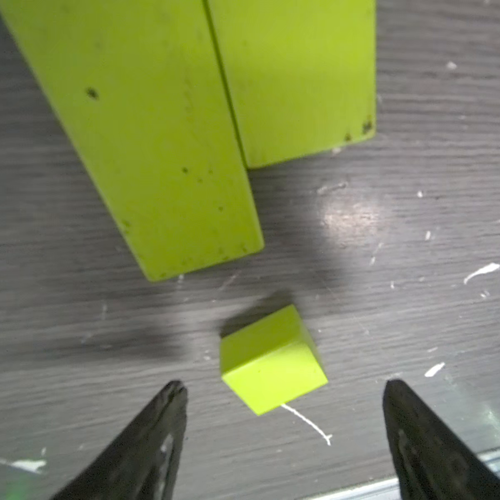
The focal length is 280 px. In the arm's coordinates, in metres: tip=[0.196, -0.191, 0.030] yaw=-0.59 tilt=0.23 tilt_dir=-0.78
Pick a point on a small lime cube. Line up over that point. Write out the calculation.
Small lime cube: at (271, 358)
Going straight down, the gripper lands at: (278, 391)
Gap right in the image ≈ -0.002 m
Gap up in the image ≈ 0.016 m
Image right, in the arm's axes = (cos(yaw), sin(yaw)) = (cos(-0.59), sin(-0.59)) = (0.831, -0.556)
Image up, in the arm's axes = (-sin(yaw), cos(yaw)) = (0.556, 0.831)
Move = gap right × image right + gap up × image up = -0.002 × (0.831, -0.556) + 0.016 × (0.556, 0.831) = (0.007, 0.014) m
New position = tip + move = (0.196, -0.191) + (0.007, 0.014) = (0.203, -0.177) m
Length of the move = √(0.007² + 0.014²) = 0.016 m
Lined up to begin with (within 0.02 m)? 0.016 < 0.02, so yes
